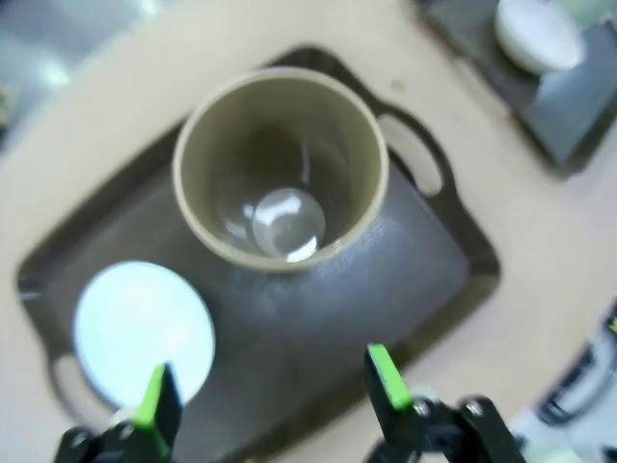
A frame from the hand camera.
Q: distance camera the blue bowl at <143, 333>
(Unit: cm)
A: 26.0
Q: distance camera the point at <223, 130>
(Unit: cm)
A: 16.3
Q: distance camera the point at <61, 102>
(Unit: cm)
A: 31.9
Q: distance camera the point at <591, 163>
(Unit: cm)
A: 31.4
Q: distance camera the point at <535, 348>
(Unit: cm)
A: 29.0
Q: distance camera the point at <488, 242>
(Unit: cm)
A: 27.6
